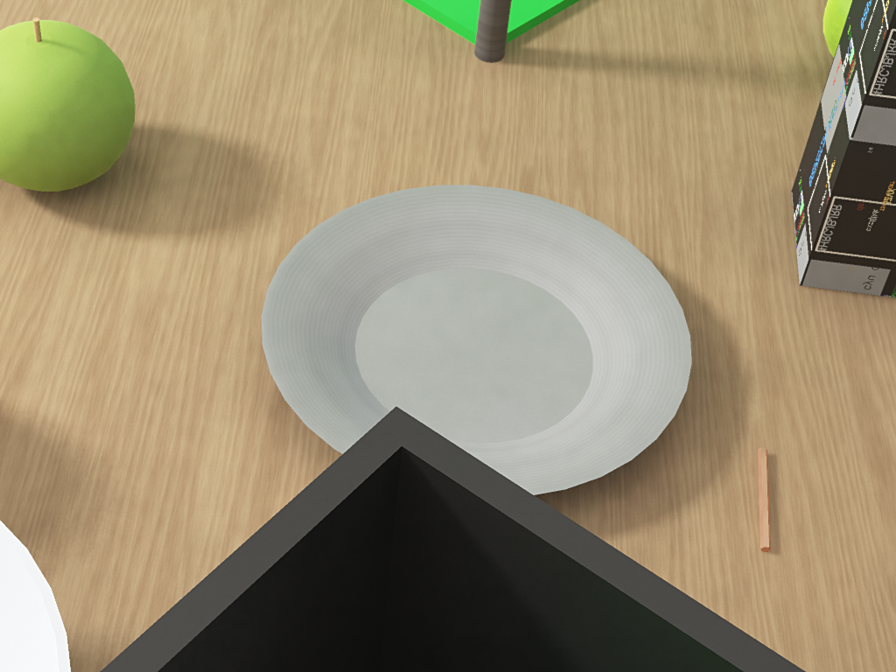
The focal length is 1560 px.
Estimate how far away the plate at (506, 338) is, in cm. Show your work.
Physical size: about 16.7 cm
Edge pixels: (269, 287), (688, 378)
Size in pixels = sqrt((688 - 269)^2 + (378 - 287)^2) = 429 px
Distance from the camera = focal length * physical size / size in pixels = 1560 * 16.7 / 429 = 60.7 cm
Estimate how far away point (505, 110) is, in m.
0.730
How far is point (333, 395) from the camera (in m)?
0.583
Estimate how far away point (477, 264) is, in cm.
64.9
